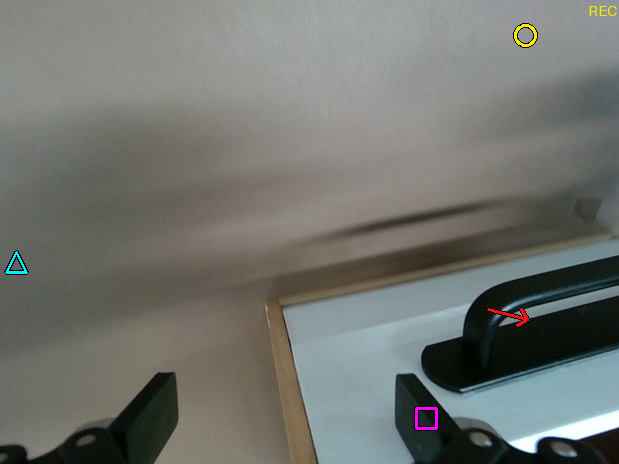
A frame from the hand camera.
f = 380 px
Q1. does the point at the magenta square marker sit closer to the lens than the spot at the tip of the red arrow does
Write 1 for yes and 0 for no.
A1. 1

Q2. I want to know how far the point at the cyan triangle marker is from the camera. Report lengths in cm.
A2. 25.3

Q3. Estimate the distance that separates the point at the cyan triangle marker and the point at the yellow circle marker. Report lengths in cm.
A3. 39.2

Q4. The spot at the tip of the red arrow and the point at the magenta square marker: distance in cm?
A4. 17.3

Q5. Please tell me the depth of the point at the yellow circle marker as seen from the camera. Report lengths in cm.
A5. 26.9

